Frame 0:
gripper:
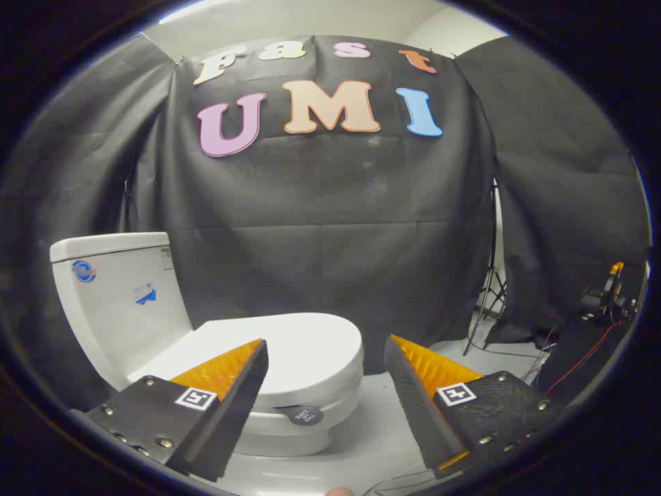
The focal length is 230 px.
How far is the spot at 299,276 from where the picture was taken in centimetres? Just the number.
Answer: 91.1
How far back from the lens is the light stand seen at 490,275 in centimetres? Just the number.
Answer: 90.6
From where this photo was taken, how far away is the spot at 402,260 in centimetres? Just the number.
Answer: 89.6
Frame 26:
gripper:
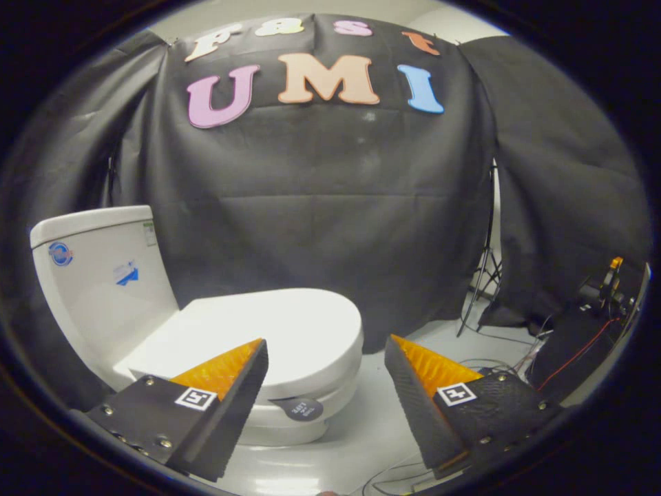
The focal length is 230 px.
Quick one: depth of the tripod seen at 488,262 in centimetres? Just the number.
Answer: 96.3
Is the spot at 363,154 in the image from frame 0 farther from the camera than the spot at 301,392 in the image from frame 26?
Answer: yes
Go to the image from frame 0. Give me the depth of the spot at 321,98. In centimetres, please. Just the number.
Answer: 86.5
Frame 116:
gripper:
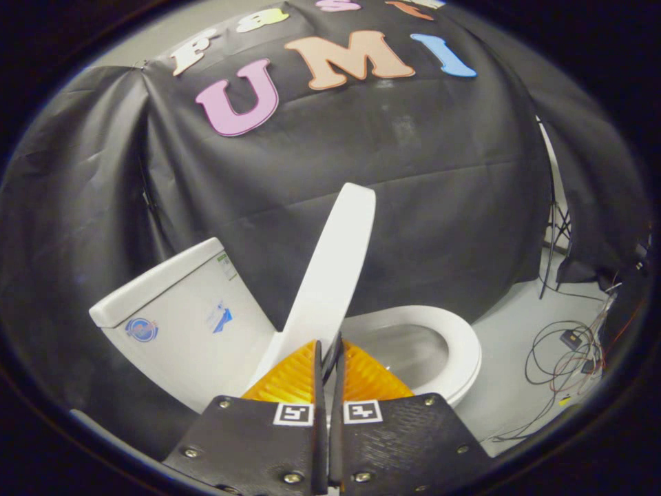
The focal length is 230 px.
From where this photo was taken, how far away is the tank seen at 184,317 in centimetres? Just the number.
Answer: 16.1
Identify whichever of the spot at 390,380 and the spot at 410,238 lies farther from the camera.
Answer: spot at 410,238
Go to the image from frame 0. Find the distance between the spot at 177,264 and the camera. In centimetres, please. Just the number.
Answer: 89.4
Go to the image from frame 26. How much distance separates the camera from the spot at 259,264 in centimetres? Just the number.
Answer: 86.9
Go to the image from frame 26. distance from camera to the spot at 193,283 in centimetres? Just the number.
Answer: 85.9
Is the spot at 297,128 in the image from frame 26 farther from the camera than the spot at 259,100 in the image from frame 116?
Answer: yes
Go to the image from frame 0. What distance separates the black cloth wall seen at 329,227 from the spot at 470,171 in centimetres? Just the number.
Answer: 77.4
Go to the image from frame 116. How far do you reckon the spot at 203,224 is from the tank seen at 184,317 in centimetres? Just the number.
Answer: 26.8
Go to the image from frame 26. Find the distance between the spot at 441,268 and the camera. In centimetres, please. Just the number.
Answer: 91.8
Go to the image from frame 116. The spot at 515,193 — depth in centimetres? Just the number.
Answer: 28.3
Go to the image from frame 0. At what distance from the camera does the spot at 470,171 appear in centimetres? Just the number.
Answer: 89.8
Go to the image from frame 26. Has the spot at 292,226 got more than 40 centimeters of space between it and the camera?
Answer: yes
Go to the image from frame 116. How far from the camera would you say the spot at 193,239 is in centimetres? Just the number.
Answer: 36.5
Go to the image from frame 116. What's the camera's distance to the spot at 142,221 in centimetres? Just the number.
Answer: 30.0
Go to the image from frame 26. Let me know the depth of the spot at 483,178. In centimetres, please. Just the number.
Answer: 88.2
